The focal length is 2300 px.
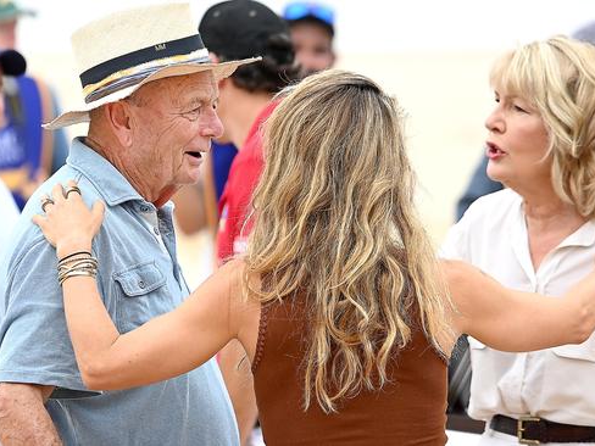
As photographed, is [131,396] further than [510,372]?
No

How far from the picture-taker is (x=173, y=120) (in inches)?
220

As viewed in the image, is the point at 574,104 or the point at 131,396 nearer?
the point at 131,396

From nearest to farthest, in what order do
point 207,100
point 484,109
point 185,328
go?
point 185,328 → point 207,100 → point 484,109

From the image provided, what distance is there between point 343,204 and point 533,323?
63 cm

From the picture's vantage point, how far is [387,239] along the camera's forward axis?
4758 millimetres

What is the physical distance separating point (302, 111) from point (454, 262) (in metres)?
0.49

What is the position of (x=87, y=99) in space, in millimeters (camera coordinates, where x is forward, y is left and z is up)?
(5568, 508, 299)

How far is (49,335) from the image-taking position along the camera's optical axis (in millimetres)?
5023

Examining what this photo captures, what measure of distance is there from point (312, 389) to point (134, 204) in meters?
0.98

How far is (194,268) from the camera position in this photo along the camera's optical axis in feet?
73.6

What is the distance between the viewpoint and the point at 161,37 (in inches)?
220

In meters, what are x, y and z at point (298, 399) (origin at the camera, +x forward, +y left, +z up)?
(4.76, 0.00, -0.36)

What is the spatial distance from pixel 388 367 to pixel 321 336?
0.66ft

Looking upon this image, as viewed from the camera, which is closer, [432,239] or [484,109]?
[432,239]

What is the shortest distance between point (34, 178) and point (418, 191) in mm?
6609

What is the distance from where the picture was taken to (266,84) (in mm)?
8008

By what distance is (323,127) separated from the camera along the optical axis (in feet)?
15.7

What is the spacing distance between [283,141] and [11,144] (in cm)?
686

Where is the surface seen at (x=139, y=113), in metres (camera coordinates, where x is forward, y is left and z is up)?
(5.54, 0.38, 0.26)

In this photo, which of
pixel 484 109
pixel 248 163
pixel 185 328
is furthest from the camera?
pixel 484 109

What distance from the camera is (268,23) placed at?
828 cm

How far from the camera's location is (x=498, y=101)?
21.4 feet
